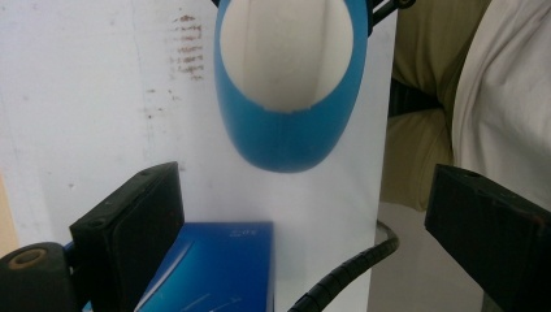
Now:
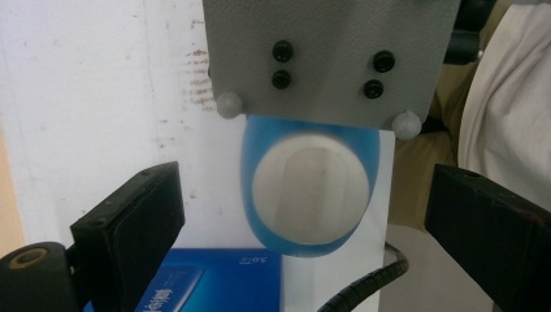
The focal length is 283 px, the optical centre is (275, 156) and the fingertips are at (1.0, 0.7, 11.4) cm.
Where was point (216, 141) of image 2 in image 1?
[205, 111]
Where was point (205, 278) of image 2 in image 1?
[194, 250]
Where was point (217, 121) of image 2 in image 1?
[206, 91]
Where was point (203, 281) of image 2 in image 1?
[191, 253]
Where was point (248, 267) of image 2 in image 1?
[238, 240]
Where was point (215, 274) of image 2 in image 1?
[203, 247]
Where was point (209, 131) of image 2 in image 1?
[198, 102]
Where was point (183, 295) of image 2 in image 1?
[169, 268]
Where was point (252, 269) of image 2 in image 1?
[242, 241]
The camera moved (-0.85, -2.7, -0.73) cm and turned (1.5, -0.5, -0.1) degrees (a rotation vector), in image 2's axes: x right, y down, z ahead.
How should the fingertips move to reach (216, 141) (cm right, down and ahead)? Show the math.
Same point in image 1: (205, 111)
Lens distortion: small
With the camera's turn undone = (205, 111) rotated by (-1.5, 0.5, 0.1) degrees = (208, 119)
Shift in y = 119 - 141 = -22 px
Pixels from centre = 119 - 156 = -37 px
Depth = (focal length × move down - pixels from centre × move ahead) / shift = (283 × (-2.7) - (-37) × (-0.73)) / (-22) = (-764.1 - 27.01) / (-22) = -791.11 / (-22) = 36.0 cm
Right of the camera = (x - centre x) × depth / focal length = (216 - 275) × 36.0 / 283 = -7.5 cm
Down from the camera = (y - centre y) × depth / focal length = (141 - 156) × 36.0 / 283 = -1.9 cm
Offset = (right, down, depth) - fingertips = (-7.5, -1.9, 36.0) - (1.0, 0.7, 11.4) = (-8.5, -2.6, 24.6) cm
Between the fingers? no
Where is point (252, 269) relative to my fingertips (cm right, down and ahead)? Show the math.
Same point in image 1: (242, 241)
Lens distortion: small
With the camera's turn undone = (242, 241) rotated by (-1.5, 0.5, 0.1) degrees = (244, 249)
Shift in y = 249 - 269 = -20 px
Pixels from centre = 249 - 156 = 93 px
Depth = (focal length × move down - pixels from centre × move ahead) / shift = (283 × (-2.7) - 93 × (-0.73)) / (-20) = (-764.1 - (-67.89)) / (-20) = -696.21 / (-20) = 34.8 cm
Right of the camera = (x - centre x) × depth / focal length = (252 - 275) × 34.8 / 283 = -2.8 cm
Down from the camera = (y - centre y) × depth / focal length = (269 - 156) × 34.8 / 283 = 13.9 cm
Offset = (right, down, depth) - fingertips = (-2.8, 13.9, 34.8) - (1.0, 0.7, 11.4) = (-3.8, 13.2, 23.4) cm
Between the fingers? no
